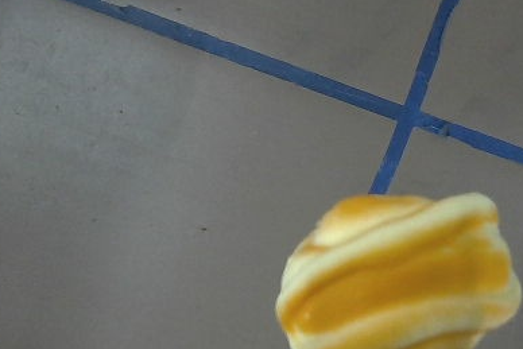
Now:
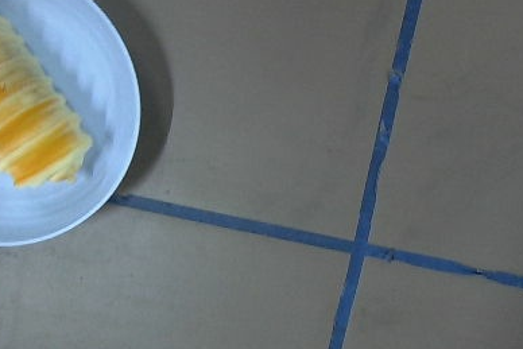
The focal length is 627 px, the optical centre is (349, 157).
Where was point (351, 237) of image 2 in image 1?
[400, 100]
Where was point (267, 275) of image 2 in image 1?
[290, 134]
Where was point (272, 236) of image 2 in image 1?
[304, 85]
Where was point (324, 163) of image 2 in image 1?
[381, 0]
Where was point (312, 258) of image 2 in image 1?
[348, 119]
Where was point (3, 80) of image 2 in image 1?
out of view
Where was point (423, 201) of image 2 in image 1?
[497, 67]
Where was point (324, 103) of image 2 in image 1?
out of view
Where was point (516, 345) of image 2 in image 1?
out of view
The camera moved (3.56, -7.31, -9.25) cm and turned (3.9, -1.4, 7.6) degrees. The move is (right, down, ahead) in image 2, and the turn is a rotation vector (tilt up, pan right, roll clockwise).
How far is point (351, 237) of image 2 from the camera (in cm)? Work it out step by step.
Match in image 1: (400, 100)
Lens distortion: small
With the camera's turn undone = (400, 100) rotated by (-3.9, 1.4, -7.6) degrees = (410, 135)
Shift in y = 135 - 237 = -102 px
Pixels from centre = 135 - 157 = -22 px
Depth = (focal length * move down - pixels from centre * move ahead) / shift = (627 * (-7.31) - (-22) * (-9.25)) / (-102) = (-4583.37 - 203.5) / (-102) = -4786.87 / (-102) = 46.9 cm
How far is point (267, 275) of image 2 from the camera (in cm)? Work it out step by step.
Match in image 1: (290, 134)
Lens distortion: small
With the camera's turn undone = (290, 134) rotated by (-3.9, 1.4, -7.6) degrees = (306, 184)
Shift in y = 184 - 275 = -91 px
Pixels from centre = 184 - 157 = 27 px
Depth = (focal length * move down - pixels from centre * move ahead) / shift = (627 * (-7.31) - 27 * (-9.25)) / (-91) = (-4583.37 - (-249.75)) / (-91) = -4333.62 / (-91) = 47.6 cm
